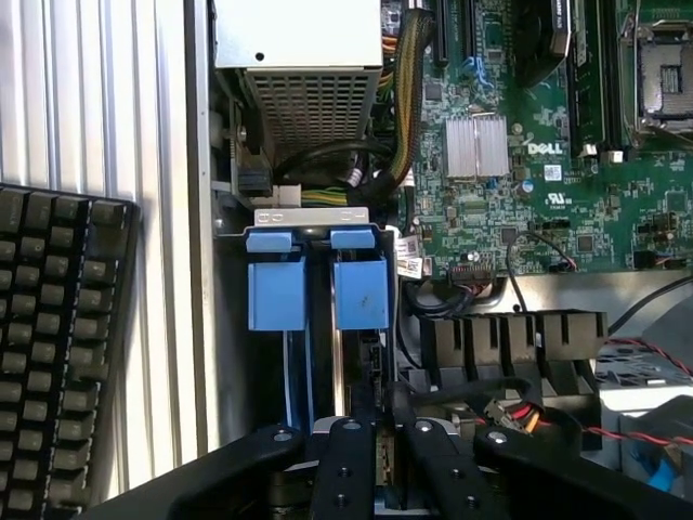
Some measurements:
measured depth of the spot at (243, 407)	20.3 cm.
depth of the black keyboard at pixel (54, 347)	28.1 cm.
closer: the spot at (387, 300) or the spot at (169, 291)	The spot at (387, 300).
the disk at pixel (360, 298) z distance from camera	16.8 cm.
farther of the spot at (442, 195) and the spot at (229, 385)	The spot at (442, 195).
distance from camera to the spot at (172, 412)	32.2 cm.
